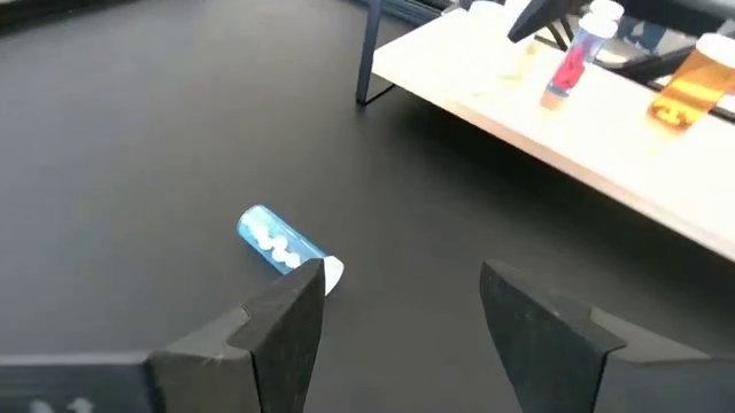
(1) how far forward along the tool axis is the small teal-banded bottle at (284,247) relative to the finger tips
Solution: 0.09 m
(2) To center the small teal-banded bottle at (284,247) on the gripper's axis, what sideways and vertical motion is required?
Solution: left: 0.06 m / down: 0.03 m
